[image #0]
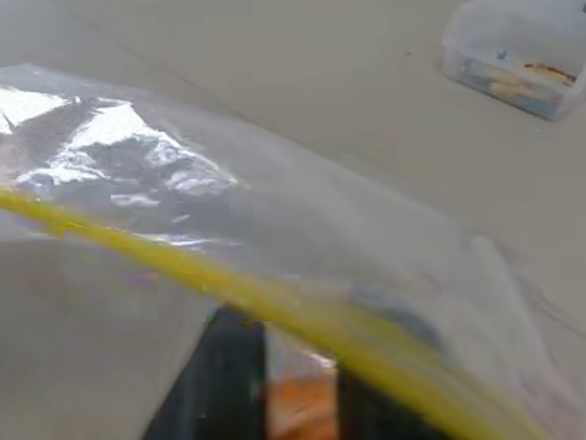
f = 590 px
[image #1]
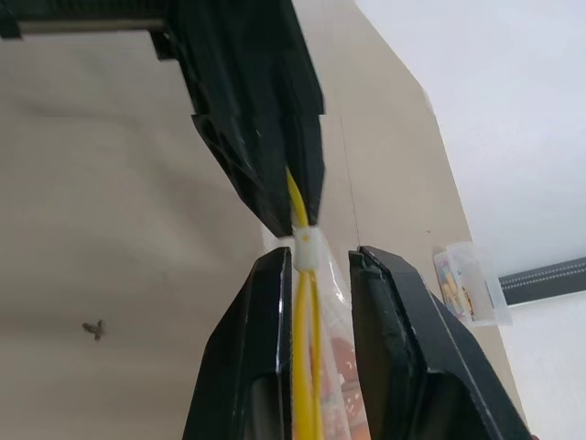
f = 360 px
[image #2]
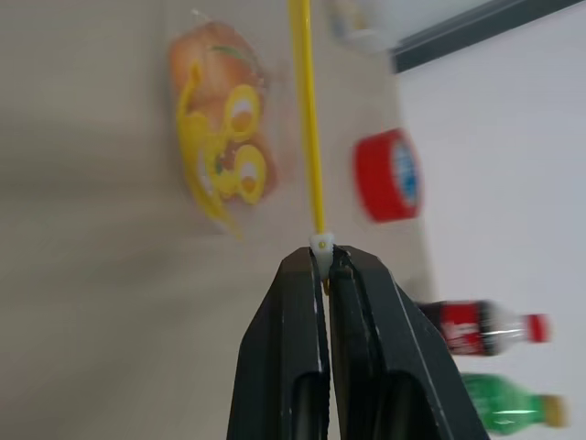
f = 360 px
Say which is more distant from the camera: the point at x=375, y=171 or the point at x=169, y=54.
The point at x=375, y=171 is the more distant one.
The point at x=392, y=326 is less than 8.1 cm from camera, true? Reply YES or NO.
YES
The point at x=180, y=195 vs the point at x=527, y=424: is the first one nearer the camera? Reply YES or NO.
YES
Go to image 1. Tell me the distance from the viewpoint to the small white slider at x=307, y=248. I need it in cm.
Estimated at 10.5 cm.
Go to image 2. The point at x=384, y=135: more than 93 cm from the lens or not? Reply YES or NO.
NO
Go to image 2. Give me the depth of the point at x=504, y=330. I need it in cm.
Its depth is about 36.0 cm.
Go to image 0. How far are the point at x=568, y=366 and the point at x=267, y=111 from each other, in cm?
20.8 cm or so.
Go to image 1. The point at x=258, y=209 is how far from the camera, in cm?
11.6 cm or so.
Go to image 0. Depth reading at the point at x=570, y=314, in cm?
23.9 cm or so.
